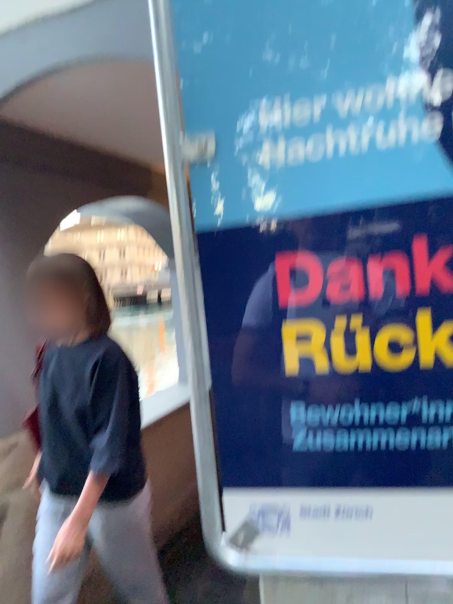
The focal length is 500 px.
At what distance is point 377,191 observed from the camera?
68cm

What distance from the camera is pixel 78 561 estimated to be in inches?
64.4

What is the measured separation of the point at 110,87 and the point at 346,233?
1.26m

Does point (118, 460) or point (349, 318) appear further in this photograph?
point (118, 460)

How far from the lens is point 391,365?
682 millimetres

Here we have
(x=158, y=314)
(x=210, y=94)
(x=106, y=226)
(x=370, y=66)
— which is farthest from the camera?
(x=158, y=314)

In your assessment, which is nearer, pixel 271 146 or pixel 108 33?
pixel 271 146

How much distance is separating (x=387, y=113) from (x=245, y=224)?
0.24m

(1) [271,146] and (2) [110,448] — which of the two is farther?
(2) [110,448]

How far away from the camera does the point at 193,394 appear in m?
0.73

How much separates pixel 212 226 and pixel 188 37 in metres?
0.26

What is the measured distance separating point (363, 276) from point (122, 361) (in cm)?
109

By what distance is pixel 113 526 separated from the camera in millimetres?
1606

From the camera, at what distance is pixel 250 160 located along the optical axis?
71 cm

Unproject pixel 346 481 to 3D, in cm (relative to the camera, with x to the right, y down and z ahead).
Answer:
(17, 26, 70)

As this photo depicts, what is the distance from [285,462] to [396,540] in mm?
178

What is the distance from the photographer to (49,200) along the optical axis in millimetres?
2348

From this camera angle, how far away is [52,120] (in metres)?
1.93

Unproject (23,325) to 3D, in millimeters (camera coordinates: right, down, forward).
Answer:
(-862, 129, 2146)

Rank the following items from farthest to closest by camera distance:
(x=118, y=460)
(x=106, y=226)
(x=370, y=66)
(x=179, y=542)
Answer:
(x=179, y=542)
(x=106, y=226)
(x=118, y=460)
(x=370, y=66)

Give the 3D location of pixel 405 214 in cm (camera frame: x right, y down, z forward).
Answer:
(24, -11, 67)

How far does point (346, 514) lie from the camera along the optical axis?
2.30ft

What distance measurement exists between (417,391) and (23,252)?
6.30 feet
